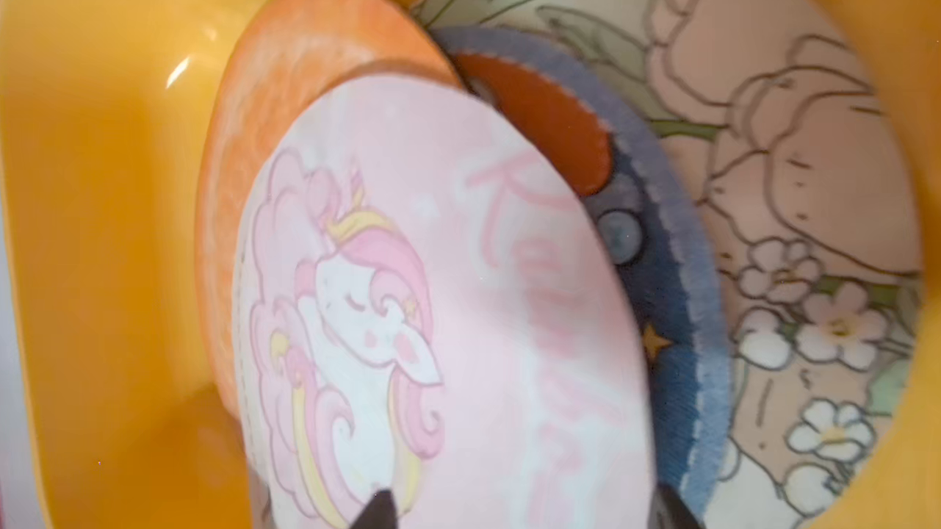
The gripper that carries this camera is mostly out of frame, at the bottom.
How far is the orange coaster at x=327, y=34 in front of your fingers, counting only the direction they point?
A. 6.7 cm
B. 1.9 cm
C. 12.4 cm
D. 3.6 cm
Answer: C
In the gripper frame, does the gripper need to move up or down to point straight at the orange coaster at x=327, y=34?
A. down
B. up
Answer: B
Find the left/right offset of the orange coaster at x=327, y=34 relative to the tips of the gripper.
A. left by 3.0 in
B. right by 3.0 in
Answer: A
